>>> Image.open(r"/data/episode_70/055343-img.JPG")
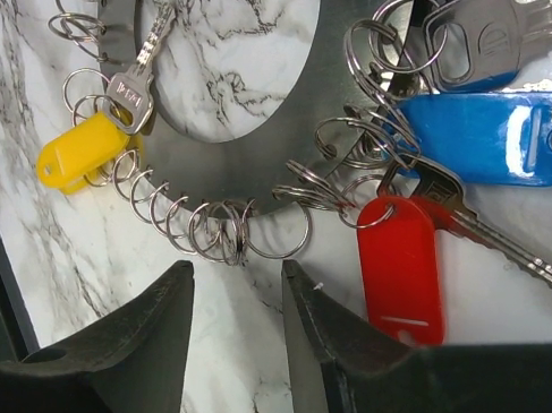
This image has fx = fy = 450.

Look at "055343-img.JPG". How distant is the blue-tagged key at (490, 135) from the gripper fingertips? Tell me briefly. Estimated at 3.3 inches.
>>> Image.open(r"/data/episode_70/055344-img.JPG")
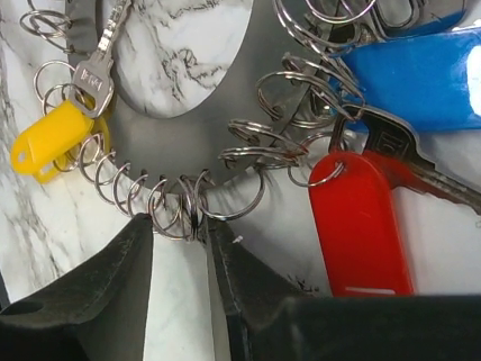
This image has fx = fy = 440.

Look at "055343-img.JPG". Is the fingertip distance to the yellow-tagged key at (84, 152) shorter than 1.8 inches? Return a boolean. false
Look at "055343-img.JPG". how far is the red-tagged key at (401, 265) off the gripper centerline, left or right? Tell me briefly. I'd say 1.8 inches to the right.
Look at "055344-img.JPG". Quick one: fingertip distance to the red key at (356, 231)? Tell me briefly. My estimate: 2.4 inches.
